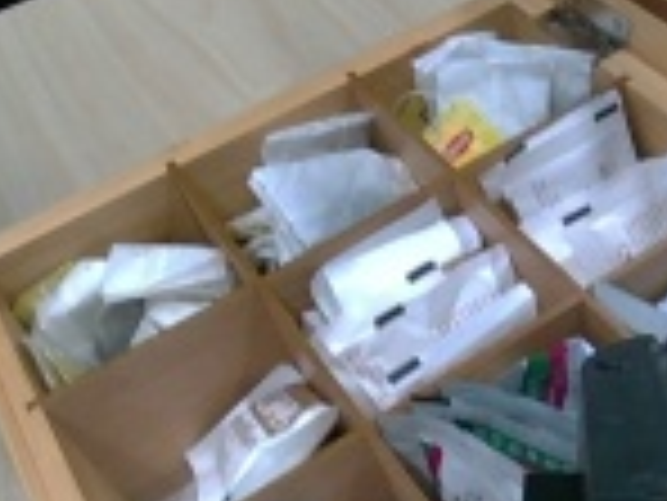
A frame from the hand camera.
Operator: Please report the distance between the lens and pixel [232, 187]. Report lengths in centimetres. Round it. Digits only.
Robot: 37
Operator: Please report the distance between the lens and pixel [394, 453]. Report lengths in centimetres. Round it. Digits only.
Robot: 26
Operator: Please report the distance between the lens and pixel [150, 51]. Report lengths in centimetres. Round it. Digits only.
Robot: 56
Operator: Please report the distance between the lens and the box at pixel [29, 399]. Report lengths in centimetres. Round it. Digits only.
Robot: 30
Operator: Please report the distance between the lens and pixel [457, 322]. Report lengths in centimetres. Round it. Digits only.
Robot: 29
Operator: Please report the distance between the lens and pixel [173, 65]. Report lengths in centimetres. Round it. Digits only.
Robot: 54
Operator: What distance is pixel [457, 29] from the camera at (centimetres)? Round it. Digits only.
Robot: 37
Operator: I want to know how far pixel [452, 489] is from the camera. Report lengths in centimetres. Round it. Digits only.
Robot: 25
